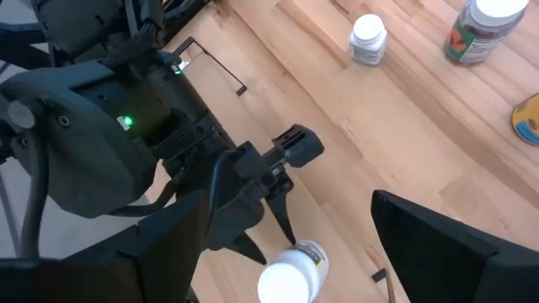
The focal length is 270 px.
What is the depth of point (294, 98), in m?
0.499
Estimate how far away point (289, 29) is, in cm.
52.3
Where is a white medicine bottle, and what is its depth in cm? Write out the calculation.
Pixel: (369, 33)
Endpoints: (350, 36), (385, 42)
Apparent span = √((385 − 350)² + (42 − 36)²) = 36 px
Actual span ≈ 5.1 cm
Depth = focal length × actual span / apparent span = 270 × 5.1 / 36 = 38.2 cm
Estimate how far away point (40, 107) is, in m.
0.127
